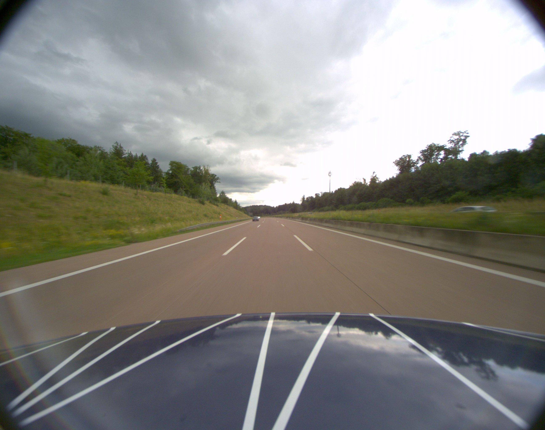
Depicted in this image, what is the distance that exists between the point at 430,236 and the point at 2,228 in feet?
70.4

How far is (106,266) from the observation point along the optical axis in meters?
6.99

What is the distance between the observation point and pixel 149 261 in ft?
24.5

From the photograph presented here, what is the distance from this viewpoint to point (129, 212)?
21634 mm

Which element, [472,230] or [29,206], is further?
[29,206]

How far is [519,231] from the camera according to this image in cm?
504

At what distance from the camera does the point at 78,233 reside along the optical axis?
13.2m

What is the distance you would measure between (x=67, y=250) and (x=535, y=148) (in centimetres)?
5690

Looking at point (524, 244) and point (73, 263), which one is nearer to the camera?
point (524, 244)

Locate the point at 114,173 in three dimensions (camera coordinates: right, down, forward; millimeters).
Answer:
(-31940, -8764, 38442)

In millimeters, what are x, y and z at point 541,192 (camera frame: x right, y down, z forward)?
(35382, -3206, 25271)

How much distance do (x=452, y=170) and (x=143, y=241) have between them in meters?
66.0

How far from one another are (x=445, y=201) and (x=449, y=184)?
3972 millimetres

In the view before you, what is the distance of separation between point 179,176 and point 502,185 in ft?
284

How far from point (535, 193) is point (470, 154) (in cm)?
2478

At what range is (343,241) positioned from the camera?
10859 mm

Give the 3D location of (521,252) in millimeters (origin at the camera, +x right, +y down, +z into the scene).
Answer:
(6293, 894, 4859)

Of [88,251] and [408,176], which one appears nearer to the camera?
[88,251]

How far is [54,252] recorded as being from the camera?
1023 cm

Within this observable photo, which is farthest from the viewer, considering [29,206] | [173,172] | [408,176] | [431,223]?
[173,172]

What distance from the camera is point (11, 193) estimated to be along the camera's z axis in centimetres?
1414

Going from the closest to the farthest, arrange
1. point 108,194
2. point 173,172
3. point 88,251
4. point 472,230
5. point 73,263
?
point 472,230, point 73,263, point 88,251, point 108,194, point 173,172

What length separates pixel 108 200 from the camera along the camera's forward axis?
22502mm
